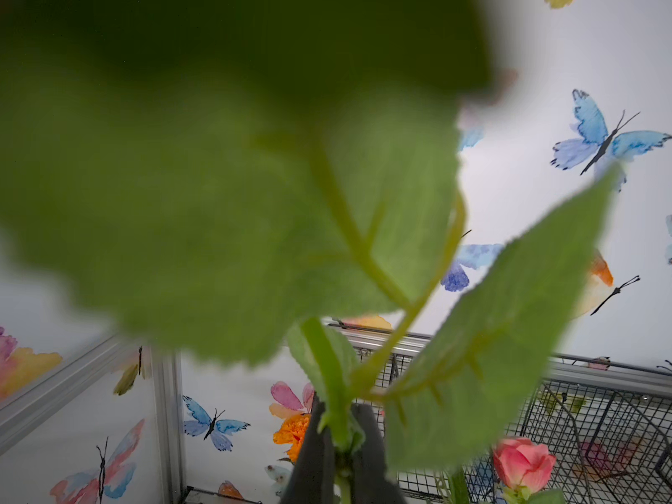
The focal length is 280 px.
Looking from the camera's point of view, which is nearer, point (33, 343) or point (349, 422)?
point (349, 422)

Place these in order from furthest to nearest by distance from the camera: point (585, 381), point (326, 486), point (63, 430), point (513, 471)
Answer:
1. point (585, 381)
2. point (63, 430)
3. point (513, 471)
4. point (326, 486)

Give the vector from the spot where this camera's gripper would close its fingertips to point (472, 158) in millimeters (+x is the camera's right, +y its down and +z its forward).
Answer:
(188, -173, 297)

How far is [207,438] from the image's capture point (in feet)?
1.834

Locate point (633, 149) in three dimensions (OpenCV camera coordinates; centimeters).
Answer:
(38.7, -12.5, 36.4)

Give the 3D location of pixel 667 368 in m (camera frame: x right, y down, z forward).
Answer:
(0.526, 0.173, 0.437)

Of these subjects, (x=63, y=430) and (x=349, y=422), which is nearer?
(x=349, y=422)

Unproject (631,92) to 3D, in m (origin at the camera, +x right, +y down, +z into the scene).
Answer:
(0.362, -0.183, 0.344)

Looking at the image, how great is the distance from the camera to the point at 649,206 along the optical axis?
38.5 cm

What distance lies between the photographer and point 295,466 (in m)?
0.067

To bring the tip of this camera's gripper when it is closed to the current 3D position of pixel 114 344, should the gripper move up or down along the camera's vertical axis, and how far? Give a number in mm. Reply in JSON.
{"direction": "down", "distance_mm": 74}

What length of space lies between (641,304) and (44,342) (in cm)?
81.2

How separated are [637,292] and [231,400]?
0.691 m

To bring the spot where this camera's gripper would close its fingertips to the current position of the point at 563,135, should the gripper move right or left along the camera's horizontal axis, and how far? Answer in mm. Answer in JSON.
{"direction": "right", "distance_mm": 298}

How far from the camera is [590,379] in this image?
42.4 centimetres

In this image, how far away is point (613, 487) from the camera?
1.521 feet

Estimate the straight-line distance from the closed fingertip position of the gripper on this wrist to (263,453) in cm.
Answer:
57.8

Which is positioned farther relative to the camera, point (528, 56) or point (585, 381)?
point (585, 381)

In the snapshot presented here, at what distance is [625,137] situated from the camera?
0.361 metres

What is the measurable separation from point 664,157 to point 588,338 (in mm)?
257

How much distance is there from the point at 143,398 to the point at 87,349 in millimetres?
169

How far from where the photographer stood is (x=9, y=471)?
32.2 cm

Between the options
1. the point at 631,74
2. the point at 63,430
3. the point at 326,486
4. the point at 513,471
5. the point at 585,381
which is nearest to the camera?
the point at 326,486

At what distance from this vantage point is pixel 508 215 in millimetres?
406

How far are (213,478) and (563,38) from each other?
2.934 feet

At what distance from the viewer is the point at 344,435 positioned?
76mm

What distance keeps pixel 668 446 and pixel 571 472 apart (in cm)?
14.8
